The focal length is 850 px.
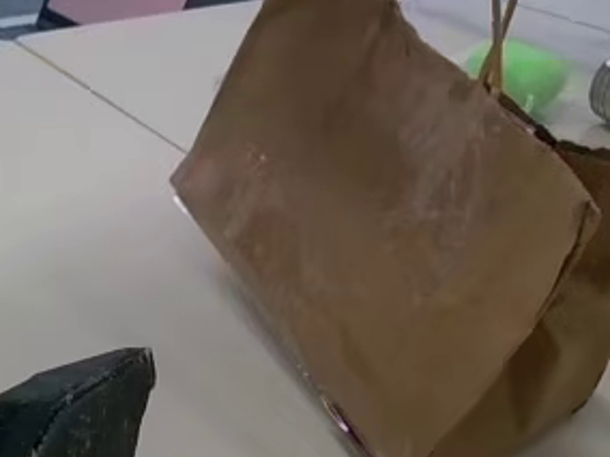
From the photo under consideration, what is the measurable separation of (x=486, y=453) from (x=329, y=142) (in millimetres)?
140

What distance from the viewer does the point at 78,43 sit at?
2.512ft

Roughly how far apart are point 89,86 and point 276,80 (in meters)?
0.34

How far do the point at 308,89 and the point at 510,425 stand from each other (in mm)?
163

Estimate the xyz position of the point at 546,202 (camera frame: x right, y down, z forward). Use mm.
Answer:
(77, -8, 266)

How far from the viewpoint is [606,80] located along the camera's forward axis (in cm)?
60.7

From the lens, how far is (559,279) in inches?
10.27

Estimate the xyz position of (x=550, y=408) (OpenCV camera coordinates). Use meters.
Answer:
(0.096, 0.071, 0.323)

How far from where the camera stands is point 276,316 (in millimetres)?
362

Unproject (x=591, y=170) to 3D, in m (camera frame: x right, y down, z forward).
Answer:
(0.094, -0.019, 0.276)

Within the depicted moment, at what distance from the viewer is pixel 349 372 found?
12.73 inches

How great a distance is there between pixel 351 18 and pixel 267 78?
0.178 ft

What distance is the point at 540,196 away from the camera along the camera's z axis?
268 millimetres

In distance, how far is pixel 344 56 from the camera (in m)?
0.35

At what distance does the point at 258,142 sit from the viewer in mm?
388

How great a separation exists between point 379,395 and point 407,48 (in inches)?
5.19

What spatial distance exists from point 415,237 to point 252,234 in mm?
96

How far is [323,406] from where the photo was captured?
357 millimetres
